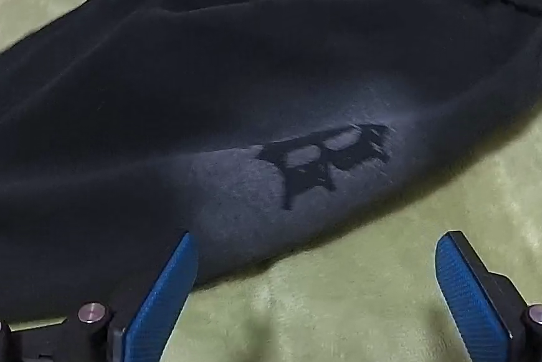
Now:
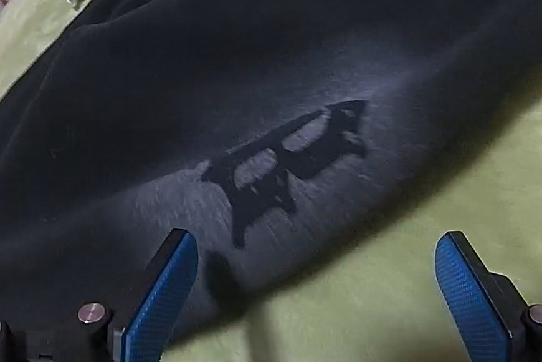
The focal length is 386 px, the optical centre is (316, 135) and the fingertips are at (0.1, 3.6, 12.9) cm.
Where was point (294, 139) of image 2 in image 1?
[333, 142]
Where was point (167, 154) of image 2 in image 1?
[213, 134]
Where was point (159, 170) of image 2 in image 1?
[210, 145]
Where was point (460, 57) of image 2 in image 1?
[453, 110]
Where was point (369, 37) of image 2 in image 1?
[386, 80]
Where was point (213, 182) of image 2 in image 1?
[267, 161]
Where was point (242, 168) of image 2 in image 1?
[292, 155]
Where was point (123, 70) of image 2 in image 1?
[182, 56]
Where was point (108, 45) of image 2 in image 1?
[167, 32]
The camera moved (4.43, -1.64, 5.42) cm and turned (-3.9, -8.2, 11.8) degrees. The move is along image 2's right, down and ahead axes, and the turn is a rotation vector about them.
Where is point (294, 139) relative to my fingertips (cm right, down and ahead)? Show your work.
In image 1: (333, 142)
Lens distortion: small
Without the rotation = (333, 142) rotated by (3.9, 8.2, -11.8) degrees = (387, 106)
Disparity in x = 387 - 294 = 93 px
Pixels from centre = 387 - 316 = 71 px
Depth = (focal length * move right - pixels from centre * move ahead) / disparity = (386 * 4.43 - 71 * 5.42) / 93 = (1709.98 - 384.82) / 93 = 1325.16 / 93 = 14.2 cm
Right of the camera = (x - centre x) * depth / focal length = (294 - 316) * 14.2 / 386 = -0.8 cm
Down from the camera = (y - centre y) * depth / focal length = (139 - 135) * 14.2 / 386 = 0.1 cm
From the fingertips = (right, down, depth) - fingertips = (-0.8, 0.1, 14.2) - (0.1, 3.6, 12.9) = (-0.9, -3.5, 1.3) cm
Between the fingers? no
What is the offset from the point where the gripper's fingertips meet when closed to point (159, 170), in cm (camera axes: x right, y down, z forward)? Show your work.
In image 1: (210, 145)
Lens distortion: small
Without the rotation = (210, 145) rotated by (3.9, 8.2, -11.8) degrees = (269, 134)
Disparity in x = 269 - 159 = 110 px
Pixels from centre = 269 - 316 = -47 px
Depth = (focal length * move right - pixels from centre * move ahead) / disparity = (386 * 4.43 - (-47) * 5.42) / 110 = (1709.98 - (-254.74)) / 110 = 1964.72 / 110 = 17.9 cm
Right of the camera ~ -7.8 cm
Down from the camera ~ 1.7 cm
From the fingertips = (right, down, depth) - fingertips = (-7.8, 1.7, 17.9) - (0.1, 3.6, 12.9) = (-7.9, -1.9, 5.0) cm
Between the fingers? no
